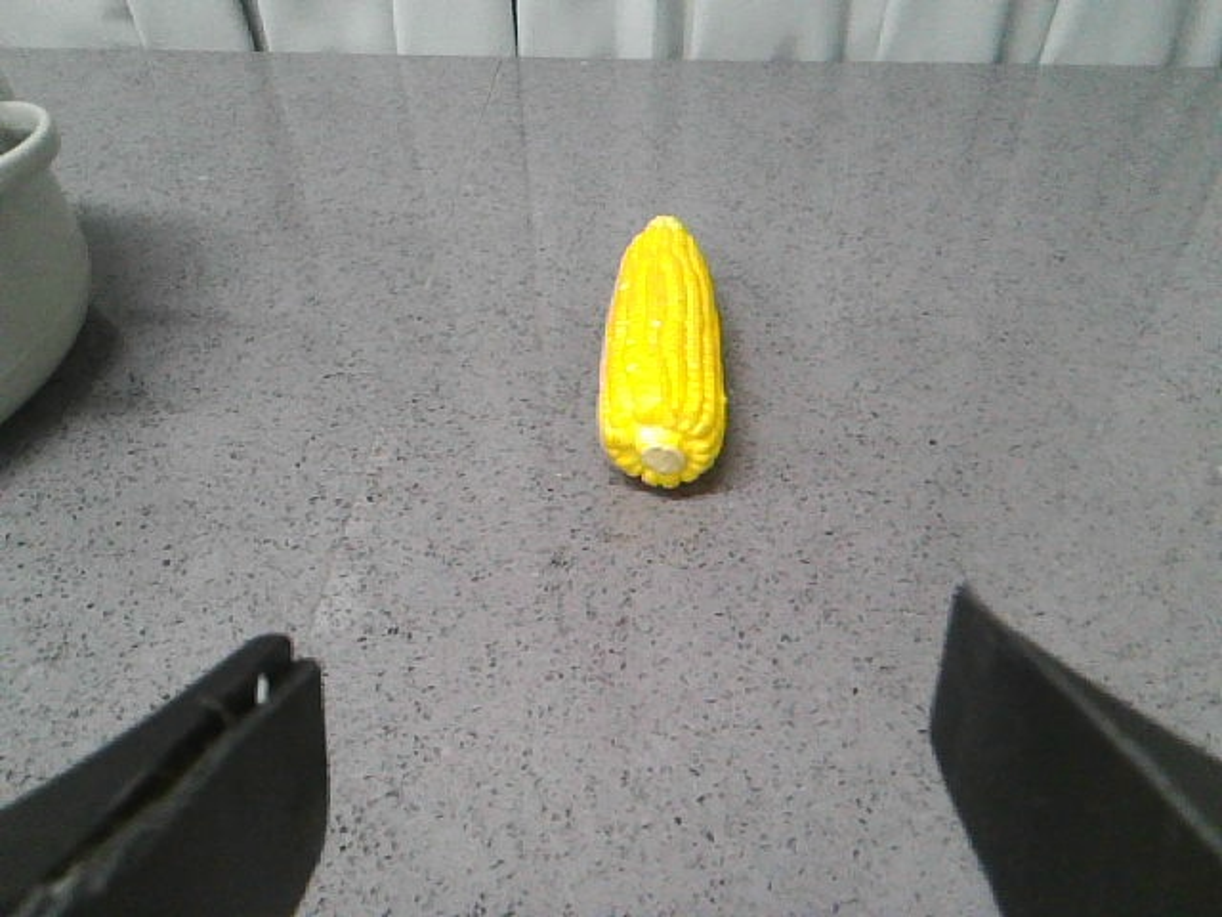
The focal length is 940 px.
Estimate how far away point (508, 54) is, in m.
0.712
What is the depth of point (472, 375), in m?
0.434
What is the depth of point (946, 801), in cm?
28.6
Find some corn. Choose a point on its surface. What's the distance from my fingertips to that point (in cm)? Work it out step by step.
Where the fingertips would meet: pixel (629, 694), depth ≈ 11.7 cm
Corn: pixel (663, 381), depth ≈ 35.9 cm
Forward = object depth - fingertip depth = 35.9 - 11.7 = 24.2 cm
Right of the fingertips ≈ 1.9 cm
Down from the fingertips ≈ -5.3 cm
Straight-line distance = sqrt(forward^2 + right^2 + down^2) = sqrt(24.2^2 + 1.9^2 + (-5.3)^2) = 24.8 cm
